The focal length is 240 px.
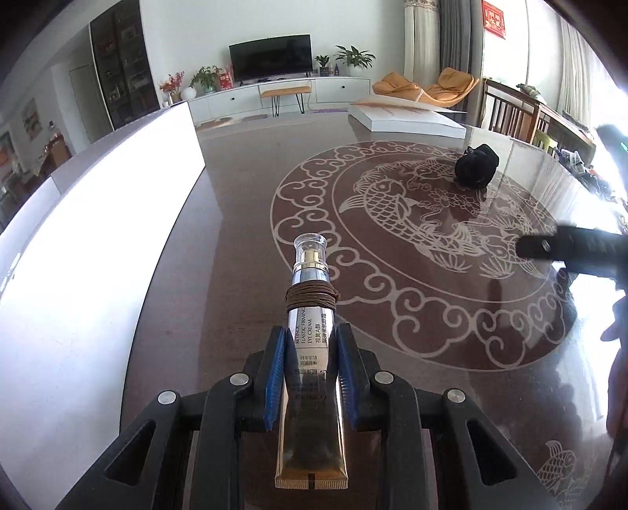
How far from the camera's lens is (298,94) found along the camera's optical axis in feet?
6.61

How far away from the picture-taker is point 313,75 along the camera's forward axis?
6.576ft

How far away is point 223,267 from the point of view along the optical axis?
0.561 ft

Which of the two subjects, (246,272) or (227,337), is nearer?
(227,337)

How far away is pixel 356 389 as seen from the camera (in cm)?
7.2

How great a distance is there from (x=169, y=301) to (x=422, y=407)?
0.17m

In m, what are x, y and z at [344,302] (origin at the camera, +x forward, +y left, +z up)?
(0.146, -0.022, -0.018)

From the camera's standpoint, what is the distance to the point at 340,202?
0.21 m

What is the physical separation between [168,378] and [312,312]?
9.7 centimetres

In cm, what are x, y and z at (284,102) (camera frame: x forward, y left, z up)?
(207.6, 23.9, 179.6)

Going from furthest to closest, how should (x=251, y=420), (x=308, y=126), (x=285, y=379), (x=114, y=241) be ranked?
1. (x=308, y=126)
2. (x=114, y=241)
3. (x=285, y=379)
4. (x=251, y=420)

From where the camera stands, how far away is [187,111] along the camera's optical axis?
8.70 inches

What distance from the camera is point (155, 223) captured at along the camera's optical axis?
177mm

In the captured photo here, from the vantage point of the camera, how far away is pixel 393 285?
151mm

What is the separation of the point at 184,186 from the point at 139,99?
313.6 centimetres

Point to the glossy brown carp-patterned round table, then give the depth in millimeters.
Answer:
[243,220], 204 millimeters

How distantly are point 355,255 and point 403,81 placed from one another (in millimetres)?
2168

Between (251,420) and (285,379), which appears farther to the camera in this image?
(285,379)
